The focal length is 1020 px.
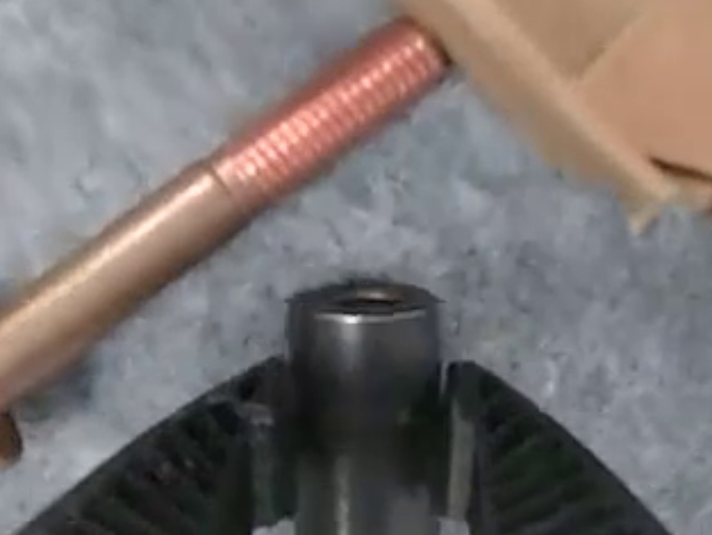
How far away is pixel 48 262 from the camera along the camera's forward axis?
12.3 cm

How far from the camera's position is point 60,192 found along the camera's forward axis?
0.122 metres

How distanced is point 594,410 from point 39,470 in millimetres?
70

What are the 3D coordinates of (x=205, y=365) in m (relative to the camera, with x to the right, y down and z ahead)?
(-0.018, 0.012, 0.127)

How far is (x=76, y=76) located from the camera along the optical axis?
0.395ft

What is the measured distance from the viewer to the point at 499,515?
3.83 inches

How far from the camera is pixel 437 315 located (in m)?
0.116

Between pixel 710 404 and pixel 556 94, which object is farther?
pixel 710 404

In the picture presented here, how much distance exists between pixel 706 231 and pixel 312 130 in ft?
0.174

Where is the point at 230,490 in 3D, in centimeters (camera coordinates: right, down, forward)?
(-1.3, 2.3, 10.5)

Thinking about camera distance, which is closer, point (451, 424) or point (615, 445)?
point (451, 424)

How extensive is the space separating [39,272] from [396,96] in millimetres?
47

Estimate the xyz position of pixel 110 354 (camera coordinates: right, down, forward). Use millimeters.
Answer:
(-30, 10, 126)

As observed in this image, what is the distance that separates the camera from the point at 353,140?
0.119 metres

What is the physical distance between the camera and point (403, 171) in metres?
0.126

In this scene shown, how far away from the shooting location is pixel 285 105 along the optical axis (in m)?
0.118

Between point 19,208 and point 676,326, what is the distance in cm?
8.3

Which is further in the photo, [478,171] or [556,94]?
[478,171]

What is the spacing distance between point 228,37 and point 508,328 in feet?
0.165

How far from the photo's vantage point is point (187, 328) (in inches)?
4.97

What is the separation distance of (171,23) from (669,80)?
0.191 feet
